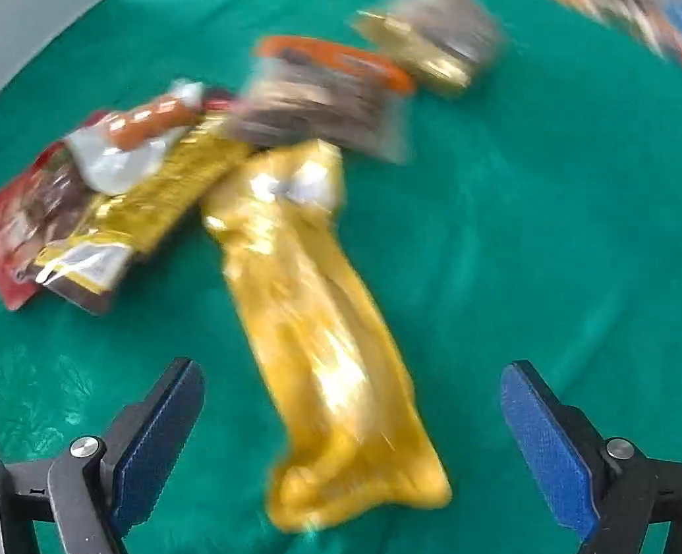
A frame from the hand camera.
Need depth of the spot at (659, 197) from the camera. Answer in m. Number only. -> 0.229
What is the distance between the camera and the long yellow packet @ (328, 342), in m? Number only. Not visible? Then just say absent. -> 0.138
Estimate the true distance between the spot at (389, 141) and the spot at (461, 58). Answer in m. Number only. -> 0.067
